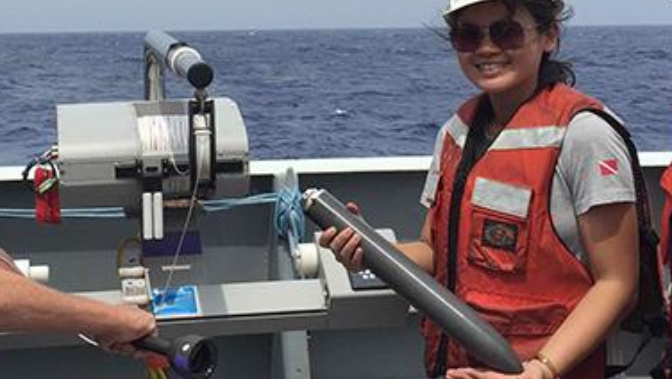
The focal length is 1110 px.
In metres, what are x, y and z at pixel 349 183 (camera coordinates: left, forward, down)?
(-0.05, 4.70, -0.03)

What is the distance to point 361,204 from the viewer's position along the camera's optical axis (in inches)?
187

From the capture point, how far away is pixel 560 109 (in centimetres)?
244

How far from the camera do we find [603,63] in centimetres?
3611

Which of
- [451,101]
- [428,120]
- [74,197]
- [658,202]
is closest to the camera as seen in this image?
[74,197]

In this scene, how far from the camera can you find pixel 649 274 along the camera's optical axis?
2439 mm

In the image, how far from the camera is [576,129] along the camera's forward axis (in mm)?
2375

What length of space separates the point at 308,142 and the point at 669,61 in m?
24.7

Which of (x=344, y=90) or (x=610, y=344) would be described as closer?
(x=610, y=344)

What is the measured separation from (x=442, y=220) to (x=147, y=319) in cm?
77

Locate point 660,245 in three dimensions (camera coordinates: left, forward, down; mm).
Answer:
(-732, 2599, 126)

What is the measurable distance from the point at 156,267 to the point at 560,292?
1793 millimetres

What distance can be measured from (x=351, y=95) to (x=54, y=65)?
18.1 metres

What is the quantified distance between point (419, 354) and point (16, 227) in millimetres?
1757

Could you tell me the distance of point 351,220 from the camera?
253 cm

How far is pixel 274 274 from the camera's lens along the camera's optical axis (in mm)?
4557

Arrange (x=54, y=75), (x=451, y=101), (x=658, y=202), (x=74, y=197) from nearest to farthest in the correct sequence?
(x=74, y=197)
(x=658, y=202)
(x=451, y=101)
(x=54, y=75)

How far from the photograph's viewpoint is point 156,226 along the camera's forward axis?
2.79 m

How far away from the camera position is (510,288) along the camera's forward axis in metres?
2.49

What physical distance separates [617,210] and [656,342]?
1.26ft

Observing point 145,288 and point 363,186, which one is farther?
point 363,186

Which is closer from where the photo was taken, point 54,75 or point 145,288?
point 145,288

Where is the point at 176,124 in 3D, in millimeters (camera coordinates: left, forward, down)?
(410, 2819, -167)
